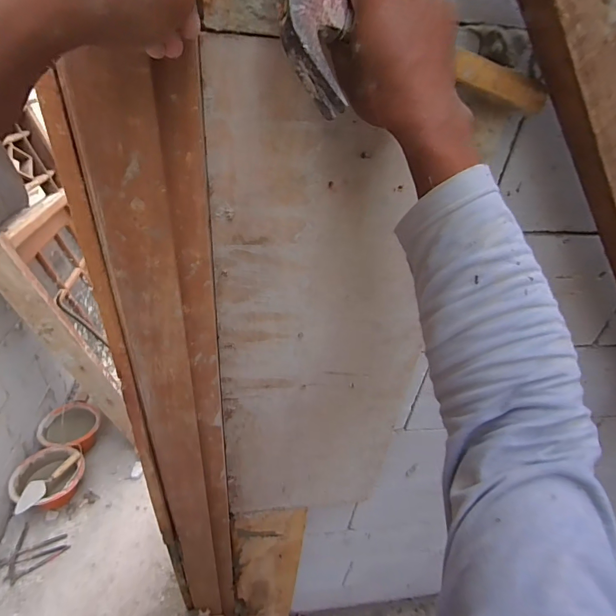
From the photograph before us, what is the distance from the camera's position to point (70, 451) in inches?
58.32

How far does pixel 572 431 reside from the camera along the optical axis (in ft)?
0.823

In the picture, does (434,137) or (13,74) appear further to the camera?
(434,137)

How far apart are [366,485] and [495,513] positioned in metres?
0.586

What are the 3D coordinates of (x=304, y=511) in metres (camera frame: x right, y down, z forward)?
(-0.012, 0.468, 0.791)

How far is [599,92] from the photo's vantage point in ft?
1.098

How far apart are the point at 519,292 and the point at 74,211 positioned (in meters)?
0.389

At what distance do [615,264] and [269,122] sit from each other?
0.481m

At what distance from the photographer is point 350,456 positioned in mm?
689

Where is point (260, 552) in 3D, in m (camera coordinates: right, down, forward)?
(-0.120, 0.606, 0.843)

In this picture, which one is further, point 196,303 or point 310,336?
point 310,336

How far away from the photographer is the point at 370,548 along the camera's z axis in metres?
0.991

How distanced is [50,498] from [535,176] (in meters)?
1.820

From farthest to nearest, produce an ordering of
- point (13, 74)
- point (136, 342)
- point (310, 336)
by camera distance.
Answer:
point (310, 336) → point (136, 342) → point (13, 74)

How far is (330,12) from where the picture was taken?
0.260 m

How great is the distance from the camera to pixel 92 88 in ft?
0.940

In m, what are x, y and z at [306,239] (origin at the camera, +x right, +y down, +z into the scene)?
(-0.004, -0.079, 0.431)

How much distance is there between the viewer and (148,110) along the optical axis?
299 millimetres

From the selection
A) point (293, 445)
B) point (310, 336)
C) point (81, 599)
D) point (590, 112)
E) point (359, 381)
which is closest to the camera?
point (590, 112)

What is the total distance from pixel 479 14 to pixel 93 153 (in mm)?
372

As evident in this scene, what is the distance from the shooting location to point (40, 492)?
131.2 cm

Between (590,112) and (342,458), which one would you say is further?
(342,458)

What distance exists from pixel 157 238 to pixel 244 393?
28.9 centimetres
